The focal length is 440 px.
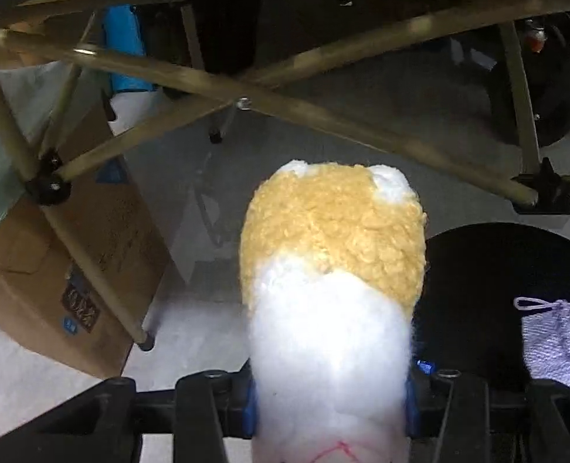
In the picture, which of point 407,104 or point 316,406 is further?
point 407,104

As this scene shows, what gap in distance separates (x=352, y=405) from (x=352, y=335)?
0.057 ft

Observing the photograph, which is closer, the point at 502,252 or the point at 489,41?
the point at 502,252

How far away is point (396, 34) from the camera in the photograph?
20.9cm

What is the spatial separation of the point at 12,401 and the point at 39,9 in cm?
54.8

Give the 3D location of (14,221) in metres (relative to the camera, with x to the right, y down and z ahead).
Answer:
(-0.247, -0.011, 0.343)

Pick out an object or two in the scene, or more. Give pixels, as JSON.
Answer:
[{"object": "single round black disc", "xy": [512, 276]}]

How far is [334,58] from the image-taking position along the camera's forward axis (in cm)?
22.7

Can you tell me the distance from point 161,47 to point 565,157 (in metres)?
0.876

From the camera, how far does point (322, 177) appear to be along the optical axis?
0.131m

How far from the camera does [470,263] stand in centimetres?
30.1

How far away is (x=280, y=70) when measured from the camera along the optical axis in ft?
0.781

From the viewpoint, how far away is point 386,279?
11.5 centimetres

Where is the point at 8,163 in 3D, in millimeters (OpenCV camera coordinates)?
(-242, -60, 322)

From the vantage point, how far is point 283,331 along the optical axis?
0.109 meters

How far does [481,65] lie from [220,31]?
64.1 cm

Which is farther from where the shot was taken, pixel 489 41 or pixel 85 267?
pixel 489 41

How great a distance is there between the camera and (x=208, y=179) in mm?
778
